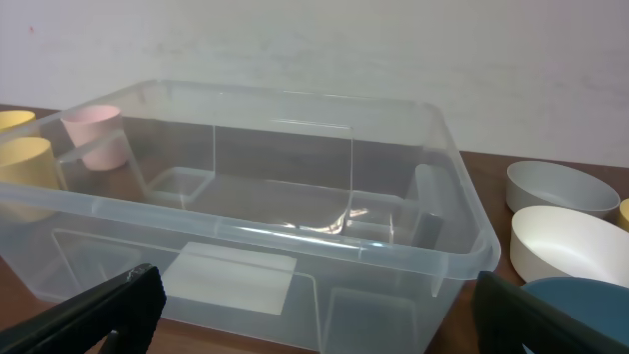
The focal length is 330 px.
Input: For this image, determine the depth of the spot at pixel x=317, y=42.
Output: 21.1 inches
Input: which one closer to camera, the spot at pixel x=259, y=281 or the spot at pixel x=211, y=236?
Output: the spot at pixel x=211, y=236
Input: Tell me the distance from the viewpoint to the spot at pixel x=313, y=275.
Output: 7.4 inches
